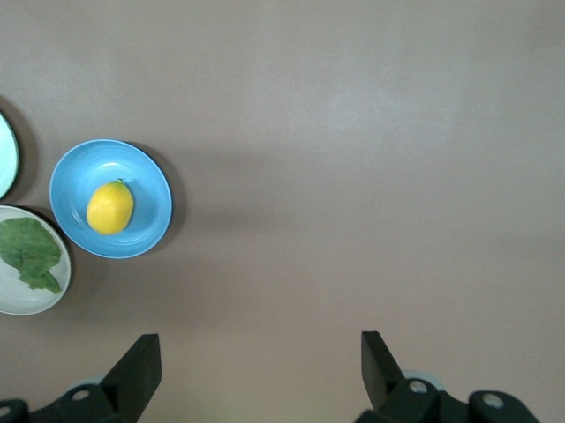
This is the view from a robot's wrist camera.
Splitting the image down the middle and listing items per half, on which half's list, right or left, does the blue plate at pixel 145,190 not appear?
right
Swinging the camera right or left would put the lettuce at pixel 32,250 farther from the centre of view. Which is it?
right
